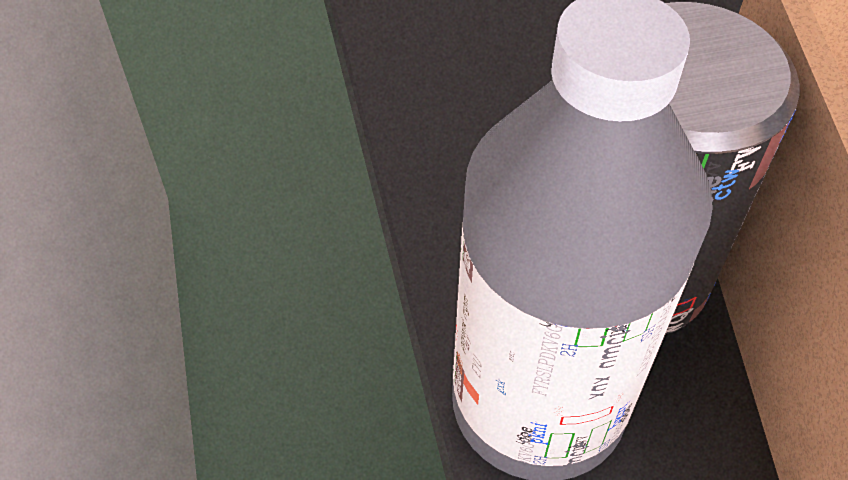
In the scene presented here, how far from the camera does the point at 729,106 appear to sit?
29.8 centimetres

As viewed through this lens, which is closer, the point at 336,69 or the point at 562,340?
the point at 562,340

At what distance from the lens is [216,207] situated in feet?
3.94

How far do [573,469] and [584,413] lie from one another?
1.92 inches

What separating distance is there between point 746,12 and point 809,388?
0.14 metres

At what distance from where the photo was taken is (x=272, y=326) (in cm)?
110.5

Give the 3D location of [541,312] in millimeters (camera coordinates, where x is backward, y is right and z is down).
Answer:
(-263, 32, 20)

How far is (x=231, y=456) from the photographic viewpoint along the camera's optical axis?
3.330 feet

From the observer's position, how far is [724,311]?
39.8 centimetres

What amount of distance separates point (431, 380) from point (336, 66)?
1.01 metres

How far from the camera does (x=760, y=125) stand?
29.4cm

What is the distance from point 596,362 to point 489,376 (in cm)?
4.2

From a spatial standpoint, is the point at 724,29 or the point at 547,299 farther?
the point at 724,29

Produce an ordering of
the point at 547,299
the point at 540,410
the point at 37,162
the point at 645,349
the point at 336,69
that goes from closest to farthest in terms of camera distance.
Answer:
1. the point at 547,299
2. the point at 645,349
3. the point at 540,410
4. the point at 37,162
5. the point at 336,69

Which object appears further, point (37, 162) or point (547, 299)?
point (37, 162)

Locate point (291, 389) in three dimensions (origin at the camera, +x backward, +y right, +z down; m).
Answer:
(-1.059, -0.144, 0.163)

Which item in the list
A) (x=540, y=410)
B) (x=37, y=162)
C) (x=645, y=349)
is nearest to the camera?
(x=645, y=349)

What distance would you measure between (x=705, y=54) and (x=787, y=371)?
0.384ft

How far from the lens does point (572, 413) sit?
309 mm

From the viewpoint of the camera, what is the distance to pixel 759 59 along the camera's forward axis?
310 mm

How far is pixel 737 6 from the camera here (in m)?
0.50

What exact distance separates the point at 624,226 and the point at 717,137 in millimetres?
69

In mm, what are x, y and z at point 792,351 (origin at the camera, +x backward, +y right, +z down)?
(-338, 128, 39)
